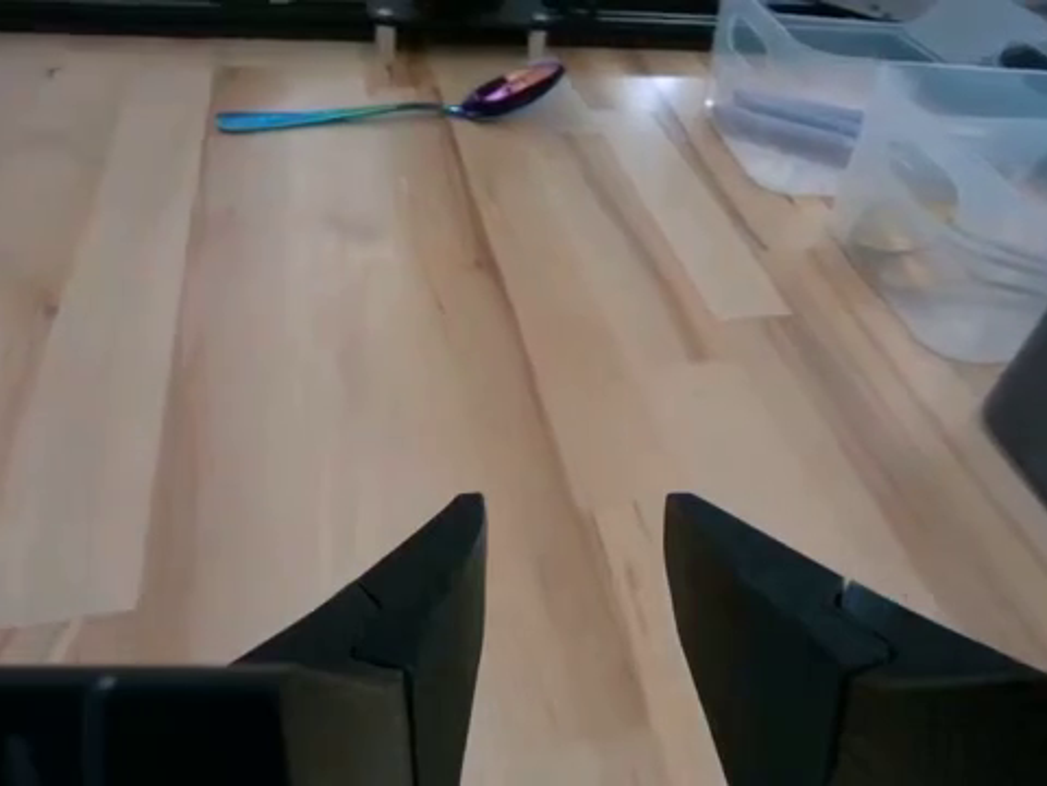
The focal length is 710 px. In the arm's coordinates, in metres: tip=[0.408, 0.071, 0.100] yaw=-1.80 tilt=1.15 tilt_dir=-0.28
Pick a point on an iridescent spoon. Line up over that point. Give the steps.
Iridescent spoon: at (511, 90)
Going straight down, the gripper lands at: (515, 762)
Offset right in the picture ≈ -0.007 m
Offset up in the picture ≈ 0.368 m
Picture right, in the arm's axes = (cos(yaw), sin(yaw)) = (cos(-1.80), sin(-1.80)) = (-0.227, -0.974)
Picture up, in the arm's axes = (-sin(yaw), cos(yaw)) = (0.974, -0.227)
Move = offset right · picture right + offset up · picture up = -0.007 · (-0.227, -0.974) + 0.368 · (0.974, -0.227) = (0.360, -0.077) m
Target = tip + move = (0.408, 0.071) + (0.360, -0.077) = (0.768, -0.006) m
Length of the move = √(0.360² + (-0.077)²) = 0.368 m
Lined up before the move (within 0.02 m)? 0.368 ≥ 0.02, so no
